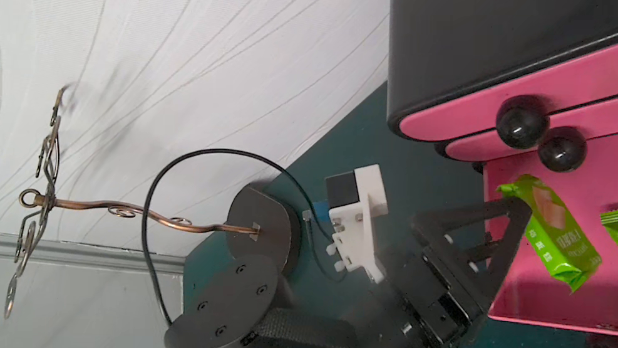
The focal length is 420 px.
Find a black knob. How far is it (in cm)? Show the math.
Position in the image: (523, 119)
Edge pixels: (500, 111), (542, 136)
Size in pixels = sqrt((542 - 500)**2 + (136 - 111)**2) = 49 px
True size ~ 2.8 cm
Depth = focal length * true size / size in pixels = 420 * 2.8 / 49 = 24.0 cm
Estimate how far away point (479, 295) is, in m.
0.24
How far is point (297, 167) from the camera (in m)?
0.70
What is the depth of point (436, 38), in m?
0.29
